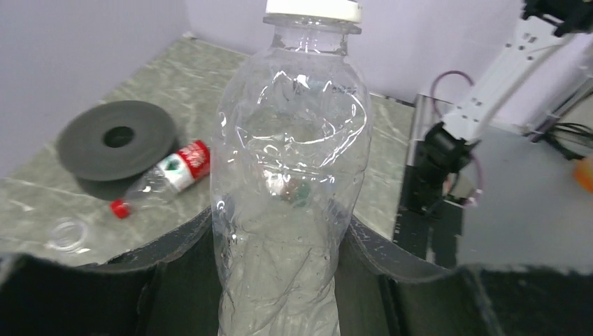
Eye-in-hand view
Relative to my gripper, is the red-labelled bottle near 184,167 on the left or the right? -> Looks like left.
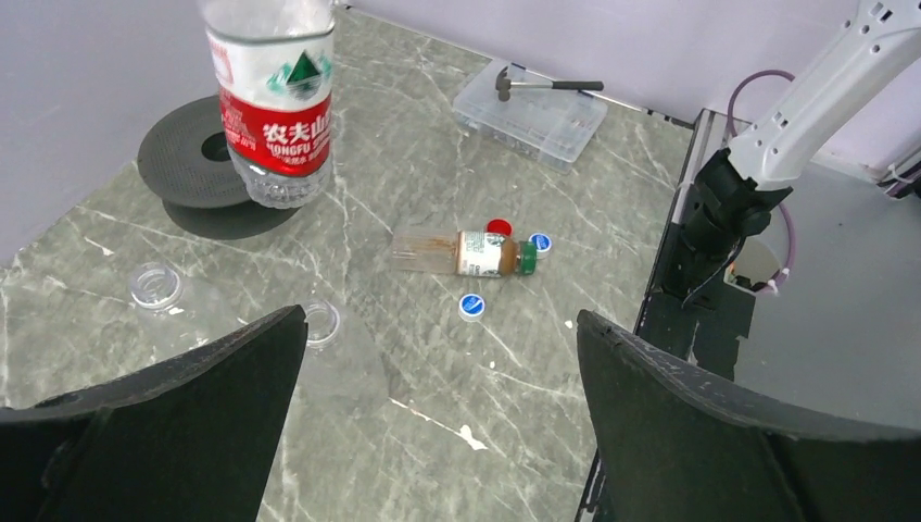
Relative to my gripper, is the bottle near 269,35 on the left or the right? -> Looks like left.
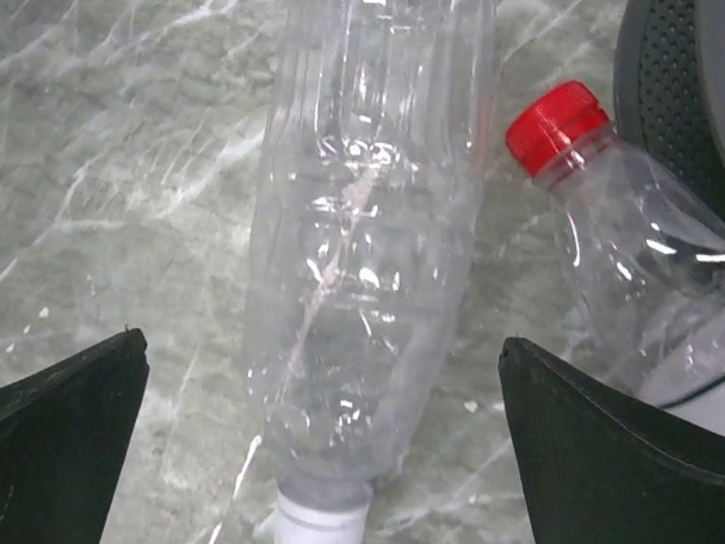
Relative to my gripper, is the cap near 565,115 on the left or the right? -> Looks like right.
